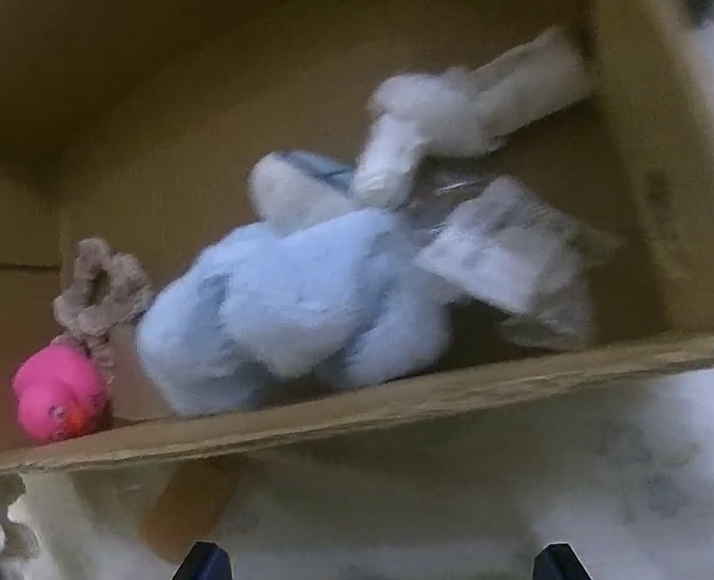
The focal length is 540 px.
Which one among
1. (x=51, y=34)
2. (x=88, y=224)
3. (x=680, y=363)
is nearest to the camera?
(x=680, y=363)

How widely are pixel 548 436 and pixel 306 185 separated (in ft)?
0.318

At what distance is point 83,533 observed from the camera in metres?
0.215

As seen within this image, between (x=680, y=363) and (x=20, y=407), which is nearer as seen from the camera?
(x=680, y=363)

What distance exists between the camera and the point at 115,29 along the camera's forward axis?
0.677ft

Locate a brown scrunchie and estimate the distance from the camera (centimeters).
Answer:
(102, 286), 25.1 centimeters

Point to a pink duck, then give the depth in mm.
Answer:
(59, 395), 204 mm

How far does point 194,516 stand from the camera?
0.592 ft

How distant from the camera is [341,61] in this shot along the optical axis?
0.658ft

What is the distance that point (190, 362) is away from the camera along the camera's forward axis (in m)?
0.126

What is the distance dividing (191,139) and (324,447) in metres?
0.152

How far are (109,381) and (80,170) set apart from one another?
0.128 metres

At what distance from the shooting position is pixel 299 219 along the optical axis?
153 mm

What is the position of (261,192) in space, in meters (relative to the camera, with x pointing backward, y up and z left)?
(-0.162, 0.031, 0.029)

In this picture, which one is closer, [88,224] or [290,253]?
[290,253]

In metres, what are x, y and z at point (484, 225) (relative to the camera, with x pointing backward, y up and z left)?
(-0.148, 0.019, -0.035)

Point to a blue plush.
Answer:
(302, 308)

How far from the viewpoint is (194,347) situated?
4.94 inches

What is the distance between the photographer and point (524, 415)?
140 mm

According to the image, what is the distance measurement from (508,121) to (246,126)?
0.112m
